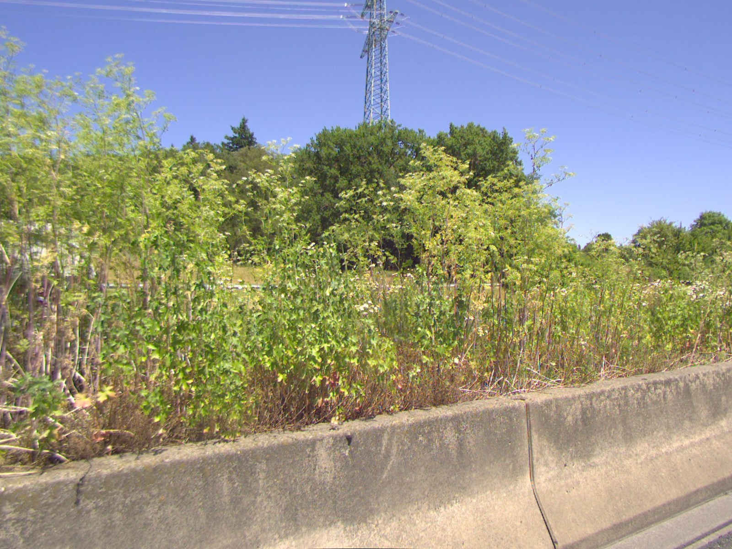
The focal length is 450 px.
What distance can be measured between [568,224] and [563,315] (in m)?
0.73

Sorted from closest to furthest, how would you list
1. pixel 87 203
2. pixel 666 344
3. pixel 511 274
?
pixel 87 203, pixel 511 274, pixel 666 344

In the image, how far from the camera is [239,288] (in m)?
2.57

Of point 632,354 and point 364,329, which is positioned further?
point 632,354

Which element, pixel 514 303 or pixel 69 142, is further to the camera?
pixel 514 303

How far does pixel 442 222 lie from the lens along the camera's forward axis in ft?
9.86

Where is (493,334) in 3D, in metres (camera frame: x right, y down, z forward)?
(1.02, 0.46, 3.59)

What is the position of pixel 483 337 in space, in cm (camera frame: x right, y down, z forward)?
(96, 50, 370)

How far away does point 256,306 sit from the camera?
2202 mm

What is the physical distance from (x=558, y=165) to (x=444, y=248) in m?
1.33

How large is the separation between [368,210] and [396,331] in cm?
89

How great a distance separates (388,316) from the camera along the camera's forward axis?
10.4 ft

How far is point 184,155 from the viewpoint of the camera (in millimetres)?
2395

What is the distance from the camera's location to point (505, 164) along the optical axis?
12.1 ft

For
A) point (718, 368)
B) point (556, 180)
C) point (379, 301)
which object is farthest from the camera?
point (718, 368)

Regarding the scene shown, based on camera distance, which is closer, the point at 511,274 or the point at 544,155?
the point at 511,274

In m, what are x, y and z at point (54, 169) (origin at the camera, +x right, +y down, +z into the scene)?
(-1.84, -0.60, 2.66)

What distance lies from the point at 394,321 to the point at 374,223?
0.74 metres

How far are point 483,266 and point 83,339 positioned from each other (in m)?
2.92

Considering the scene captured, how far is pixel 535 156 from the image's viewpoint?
3442mm

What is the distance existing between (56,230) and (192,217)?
77cm

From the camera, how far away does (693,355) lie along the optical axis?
4.31 m

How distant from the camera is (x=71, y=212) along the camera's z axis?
104 inches
